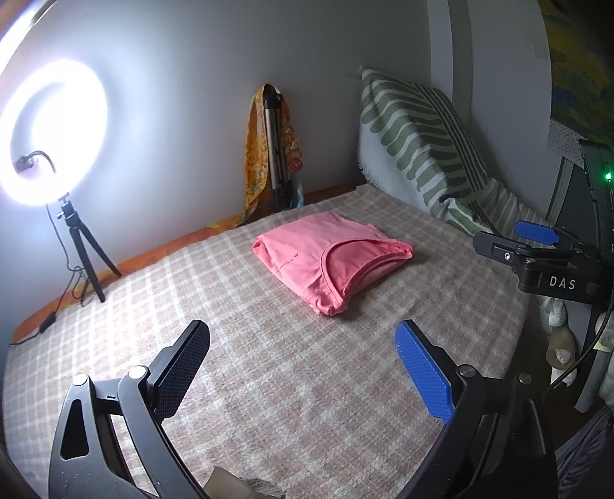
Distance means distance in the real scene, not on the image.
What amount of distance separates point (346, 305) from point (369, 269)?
0.089m

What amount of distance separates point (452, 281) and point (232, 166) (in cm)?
53.8

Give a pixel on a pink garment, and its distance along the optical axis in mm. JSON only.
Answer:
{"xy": [333, 258], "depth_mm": 380}

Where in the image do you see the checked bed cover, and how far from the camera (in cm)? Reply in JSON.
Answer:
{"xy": [269, 384], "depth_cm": 23.8}

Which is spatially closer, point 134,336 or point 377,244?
point 134,336

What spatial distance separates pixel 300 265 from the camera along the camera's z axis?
1.224 feet

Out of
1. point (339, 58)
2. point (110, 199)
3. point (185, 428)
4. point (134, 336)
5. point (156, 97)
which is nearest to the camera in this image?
point (185, 428)

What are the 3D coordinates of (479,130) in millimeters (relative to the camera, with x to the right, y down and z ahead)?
(995, -693, 890)

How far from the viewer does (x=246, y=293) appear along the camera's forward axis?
0.362 meters

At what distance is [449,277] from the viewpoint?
37.1cm

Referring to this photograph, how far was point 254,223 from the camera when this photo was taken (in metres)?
0.538

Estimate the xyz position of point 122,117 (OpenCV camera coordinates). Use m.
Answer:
(-0.357, -0.274, 0.303)

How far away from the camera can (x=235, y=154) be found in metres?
0.510

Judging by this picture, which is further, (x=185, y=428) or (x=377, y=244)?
(x=377, y=244)

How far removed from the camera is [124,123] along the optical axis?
1.030ft

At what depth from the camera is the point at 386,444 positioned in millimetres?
169

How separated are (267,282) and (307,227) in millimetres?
144

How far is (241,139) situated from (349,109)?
357 mm

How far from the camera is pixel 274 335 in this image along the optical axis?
0.972ft
